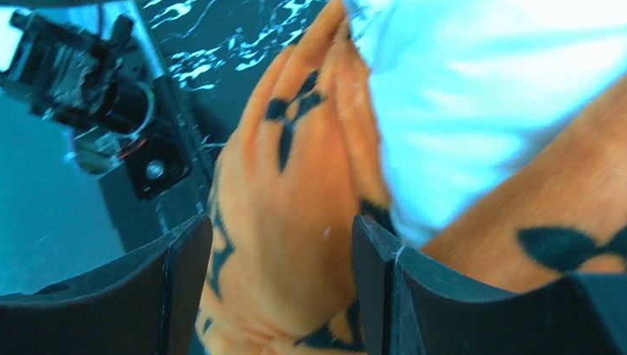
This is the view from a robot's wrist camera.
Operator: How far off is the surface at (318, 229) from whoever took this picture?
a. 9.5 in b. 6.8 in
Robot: b
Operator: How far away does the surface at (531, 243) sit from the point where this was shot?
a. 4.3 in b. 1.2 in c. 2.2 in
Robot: a
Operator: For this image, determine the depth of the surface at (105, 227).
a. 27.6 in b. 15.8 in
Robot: b
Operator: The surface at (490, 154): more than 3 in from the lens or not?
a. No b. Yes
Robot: b
